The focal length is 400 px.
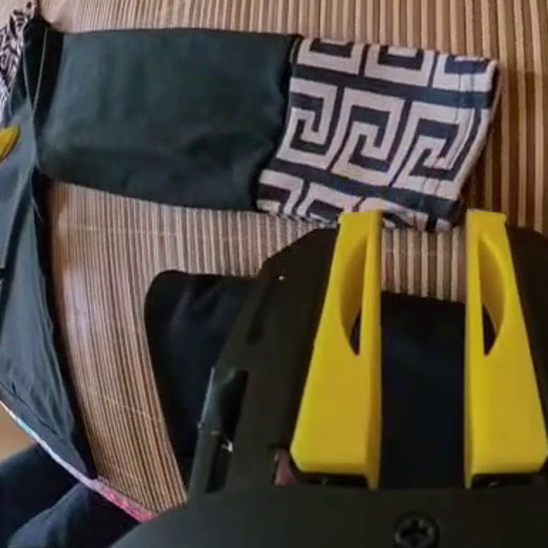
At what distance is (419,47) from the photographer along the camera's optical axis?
154mm

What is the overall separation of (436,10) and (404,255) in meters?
0.12

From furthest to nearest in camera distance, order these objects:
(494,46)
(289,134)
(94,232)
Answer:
1. (94,232)
2. (289,134)
3. (494,46)

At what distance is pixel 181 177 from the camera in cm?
24.3

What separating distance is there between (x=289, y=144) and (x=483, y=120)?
9.5cm

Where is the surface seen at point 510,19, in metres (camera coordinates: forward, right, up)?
(0.126, 0.093, 0.109)

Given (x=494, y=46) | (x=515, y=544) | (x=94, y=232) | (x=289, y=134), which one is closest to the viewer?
(x=515, y=544)

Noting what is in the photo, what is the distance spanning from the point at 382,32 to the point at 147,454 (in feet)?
1.23

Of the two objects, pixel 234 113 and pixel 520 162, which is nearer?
pixel 520 162

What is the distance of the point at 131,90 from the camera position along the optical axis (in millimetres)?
262

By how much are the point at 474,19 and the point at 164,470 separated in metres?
0.40

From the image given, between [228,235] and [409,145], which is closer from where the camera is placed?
[409,145]

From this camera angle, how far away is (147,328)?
0.777 ft

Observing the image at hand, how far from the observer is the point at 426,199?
0.16 meters

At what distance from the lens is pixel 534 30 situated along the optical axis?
120 millimetres

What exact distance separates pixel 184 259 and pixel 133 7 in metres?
0.20

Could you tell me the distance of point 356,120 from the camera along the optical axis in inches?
6.80

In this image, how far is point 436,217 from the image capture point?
15.4cm

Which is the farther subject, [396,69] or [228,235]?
[228,235]

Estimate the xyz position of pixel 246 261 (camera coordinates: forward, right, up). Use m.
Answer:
(0.237, -0.016, 0.007)

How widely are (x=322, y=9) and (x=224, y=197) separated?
4.47 inches

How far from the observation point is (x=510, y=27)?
0.415ft

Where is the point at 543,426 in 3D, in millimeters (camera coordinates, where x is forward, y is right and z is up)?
(56, 44, -28)
